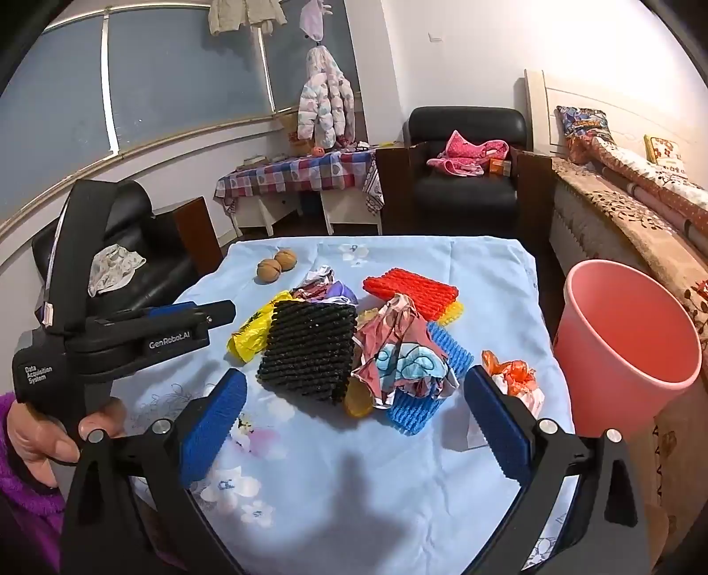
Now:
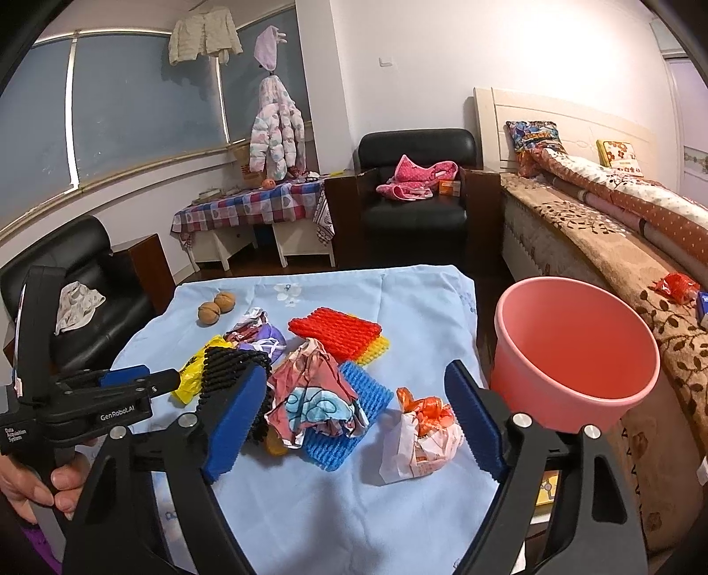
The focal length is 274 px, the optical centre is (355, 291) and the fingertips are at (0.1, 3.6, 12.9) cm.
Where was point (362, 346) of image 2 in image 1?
[442, 308]
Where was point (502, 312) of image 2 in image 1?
[571, 287]
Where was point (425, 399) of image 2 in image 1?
[512, 362]
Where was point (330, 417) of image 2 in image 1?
[428, 374]
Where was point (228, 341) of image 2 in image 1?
[294, 297]
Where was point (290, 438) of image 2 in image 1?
[381, 396]
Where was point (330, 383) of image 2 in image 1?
[425, 340]
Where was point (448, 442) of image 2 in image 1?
[533, 406]
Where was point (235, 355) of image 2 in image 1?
[315, 309]
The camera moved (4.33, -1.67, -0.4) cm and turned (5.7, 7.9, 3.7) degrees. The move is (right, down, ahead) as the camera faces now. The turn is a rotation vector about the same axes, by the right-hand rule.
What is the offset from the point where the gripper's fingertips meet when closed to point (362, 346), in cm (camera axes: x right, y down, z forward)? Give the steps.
Same point in image 1: (442, 308)
Lens distortion: too large to triangulate
Estimated depth ≈ 26.4 cm
Right of the camera = (x − centre x) × depth ÷ focal length = (362 − 355) × 26.4 ÷ 274 = 0.7 cm
Down from the camera = (y − centre y) × depth ÷ focal length = (346 − 291) × 26.4 ÷ 274 = 5.3 cm
Offset = (right, down, depth) − fingertips = (0.7, 5.3, 26.4) − (0.1, 3.6, 12.9) = (0.6, 1.7, 13.5) cm
Between the fingers? no
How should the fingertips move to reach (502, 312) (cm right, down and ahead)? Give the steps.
Same point in image 1: (571, 287)
Lens distortion: too large to triangulate
Estimated depth ≈ 27.4 cm
Right of the camera ≈ 16.5 cm
Down from the camera ≈ 2.3 cm
Offset = (right, down, depth) − fingertips = (16.5, 2.3, 27.4) − (0.1, 3.6, 12.9) = (16.4, -1.3, 14.5) cm
Between the fingers? no
